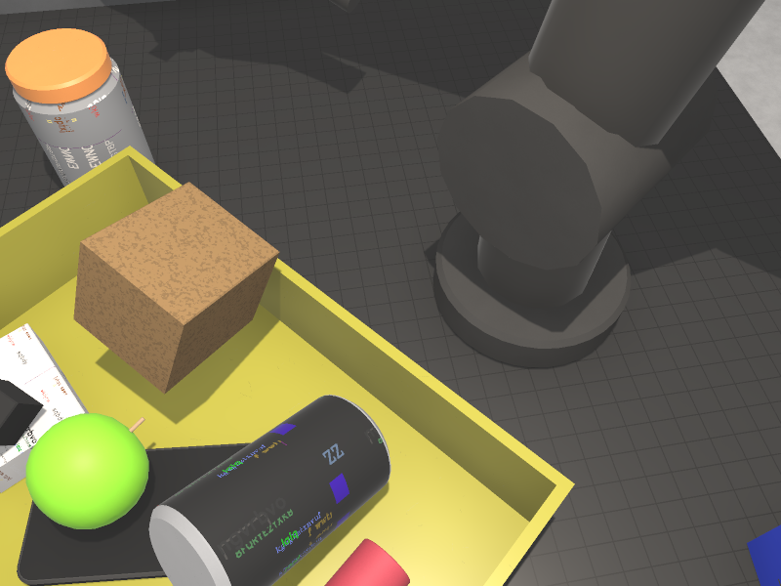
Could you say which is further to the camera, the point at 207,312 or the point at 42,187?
the point at 42,187

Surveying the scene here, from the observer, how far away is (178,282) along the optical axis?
0.354m

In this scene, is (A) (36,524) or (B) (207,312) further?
(A) (36,524)

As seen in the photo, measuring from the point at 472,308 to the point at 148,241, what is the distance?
0.703 feet

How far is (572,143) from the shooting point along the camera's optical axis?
0.310 meters

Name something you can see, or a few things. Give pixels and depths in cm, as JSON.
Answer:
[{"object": "jar", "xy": [74, 101], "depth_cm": 45.2}, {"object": "can", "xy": [272, 498], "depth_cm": 32.7}]

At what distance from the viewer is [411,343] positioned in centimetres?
48.1

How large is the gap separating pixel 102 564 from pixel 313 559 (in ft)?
0.397

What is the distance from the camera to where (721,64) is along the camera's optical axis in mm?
1841

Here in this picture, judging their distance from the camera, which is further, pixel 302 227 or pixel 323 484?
pixel 302 227

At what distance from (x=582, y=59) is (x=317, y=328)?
0.236 m

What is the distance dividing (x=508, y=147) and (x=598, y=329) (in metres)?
0.170

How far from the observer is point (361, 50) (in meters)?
0.672

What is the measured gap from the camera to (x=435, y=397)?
0.381m

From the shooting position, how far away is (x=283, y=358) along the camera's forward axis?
1.537 feet

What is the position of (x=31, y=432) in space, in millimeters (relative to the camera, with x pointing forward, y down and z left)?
(407, 85, 220)

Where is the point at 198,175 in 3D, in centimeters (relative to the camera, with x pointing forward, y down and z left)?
(57.1, -10.1, 16.5)

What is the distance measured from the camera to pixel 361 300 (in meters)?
0.501
